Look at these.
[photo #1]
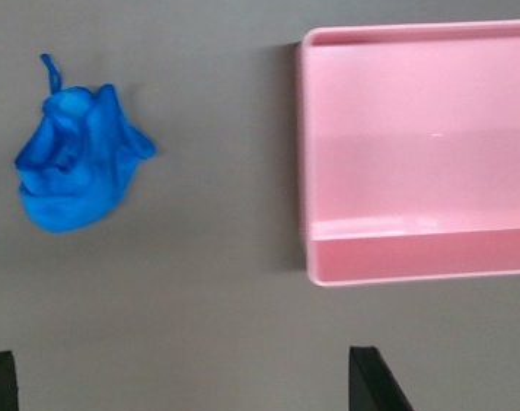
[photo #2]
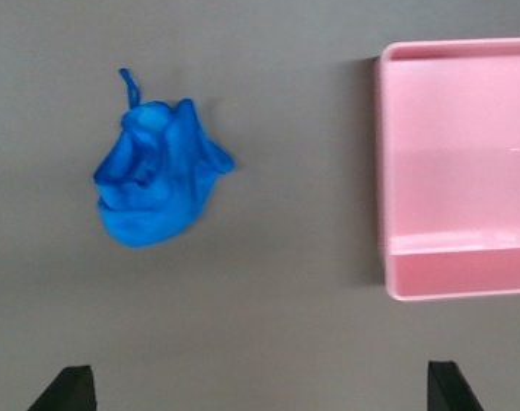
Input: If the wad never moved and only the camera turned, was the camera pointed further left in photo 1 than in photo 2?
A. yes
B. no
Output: B.
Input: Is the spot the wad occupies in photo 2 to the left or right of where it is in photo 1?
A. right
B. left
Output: A.
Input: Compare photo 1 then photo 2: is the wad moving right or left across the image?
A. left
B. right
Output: B.
